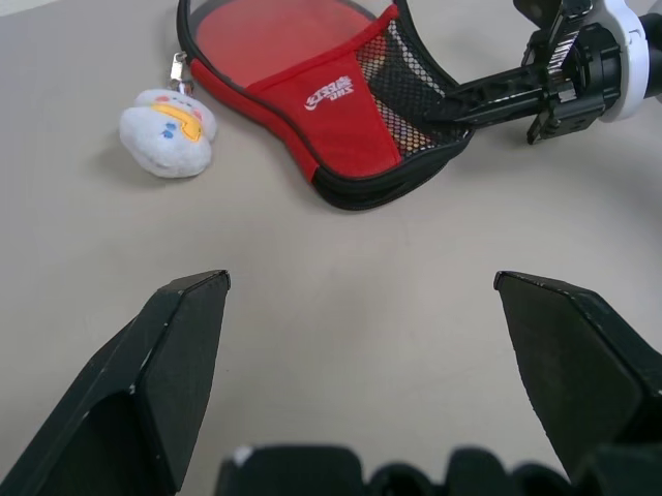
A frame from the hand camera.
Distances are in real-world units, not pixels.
What is the Euclidean distance between the spot at pixel [439, 178] and the spot at pixel [200, 41]?
Answer:
~21.4 cm
What is the Euclidean distance between the spot at pixel [573, 89] and the spot at pixel [281, 140]?
Answer:
~18.3 cm
What is the Euclidean distance between the spot at pixel [426, 416] and the spot at pixel [396, 140]?
Answer:
~16.0 cm
From the camera, how far is the spot at pixel [426, 416]?
Answer:
~19.2 cm
